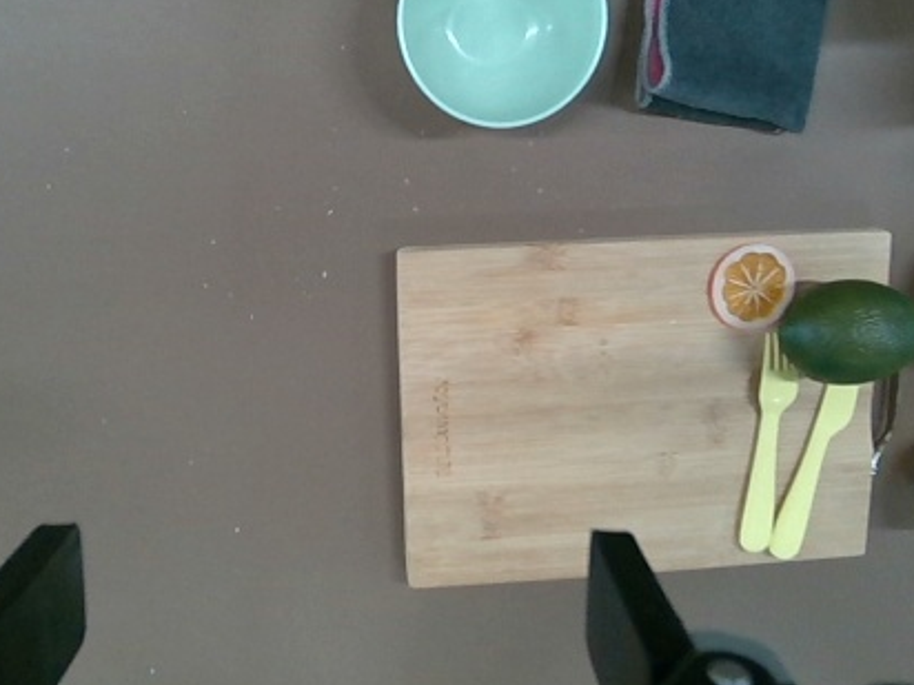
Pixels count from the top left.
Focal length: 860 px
[request] What lateral offset separates the wooden cutting board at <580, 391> from the gripper's fingertips? Reply in plain English.
[reply] 13 cm to the right to line up with the wooden cutting board.
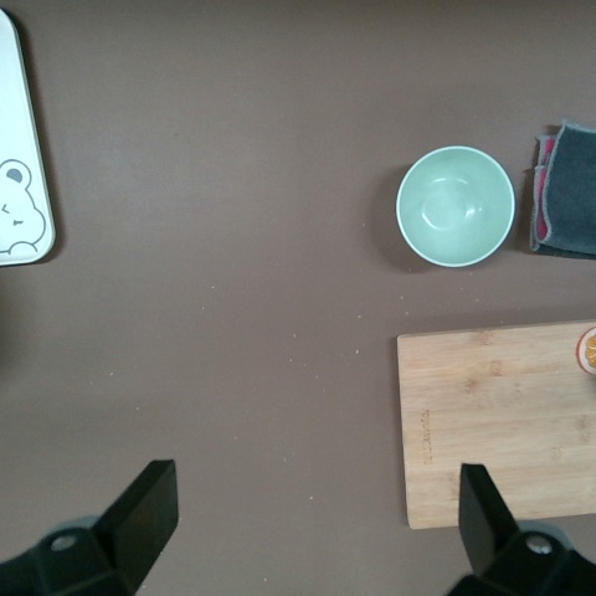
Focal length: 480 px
[request] What lateral offset separates the cutting board at <502, 397> from the gripper's fingertips? Reply in plain English.
[reply] 18 cm to the right to line up with the cutting board at <502, 397>.
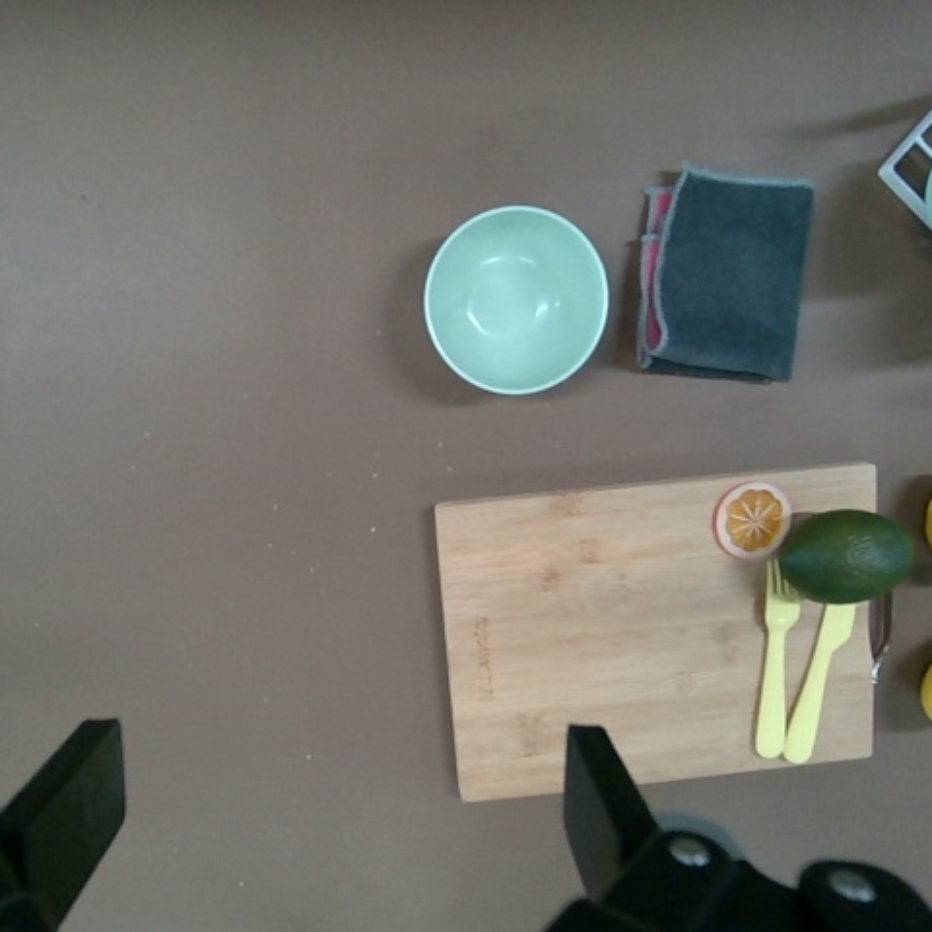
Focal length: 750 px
[request] What lateral offset separates the cutting board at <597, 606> from the gripper's fingertips? Reply in plain English.
[reply] 16 cm to the right to line up with the cutting board.
